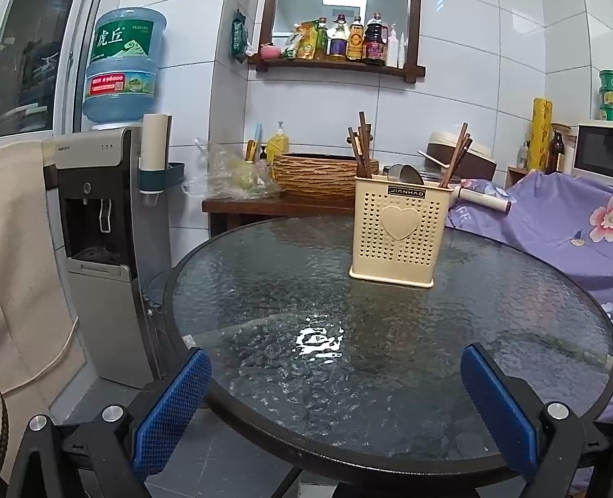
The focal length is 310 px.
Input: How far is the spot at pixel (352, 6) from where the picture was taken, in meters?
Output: 1.114 meters
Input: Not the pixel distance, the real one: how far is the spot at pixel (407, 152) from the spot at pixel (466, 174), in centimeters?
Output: 32.2 centimeters
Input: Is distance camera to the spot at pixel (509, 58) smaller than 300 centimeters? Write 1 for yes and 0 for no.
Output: 1
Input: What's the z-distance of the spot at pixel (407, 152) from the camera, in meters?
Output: 1.319 meters
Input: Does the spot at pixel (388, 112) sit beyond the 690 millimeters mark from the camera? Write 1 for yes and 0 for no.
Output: 1
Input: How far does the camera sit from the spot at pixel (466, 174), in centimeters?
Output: 108.4 centimeters
